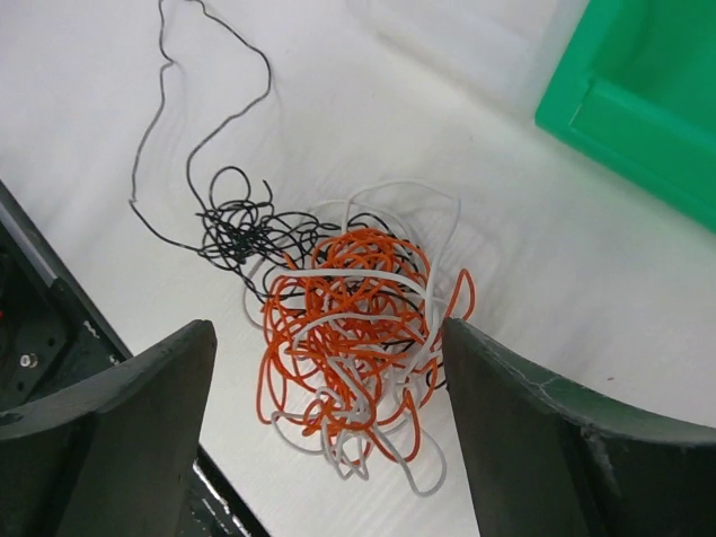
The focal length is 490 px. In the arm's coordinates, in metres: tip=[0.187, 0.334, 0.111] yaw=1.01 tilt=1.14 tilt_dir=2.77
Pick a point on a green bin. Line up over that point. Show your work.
Green bin: pixel (666, 125)
Where the gripper would land: (391, 342)
Error right in the picture ≈ 0.111 m
Error up in the picture ≈ 0.074 m
Picture right, in the arm's axes = (cos(yaw), sin(yaw)) = (cos(1.01), sin(1.01)) = (0.532, 0.847)
Picture up, in the arm's axes = (-sin(yaw), cos(yaw)) = (-0.847, 0.532)
Move = error right * picture right + error up * picture up = 0.111 * (0.532, 0.847) + 0.074 * (-0.847, 0.532) = (-0.004, 0.133) m
New position = tip + move = (0.187, 0.334) + (-0.004, 0.133) = (0.183, 0.467) m
Length of the move = sqrt((-0.004)^2 + 0.133^2) = 0.133 m
Lined up to begin with (within 0.02 m)? 0.133 >= 0.02, so no
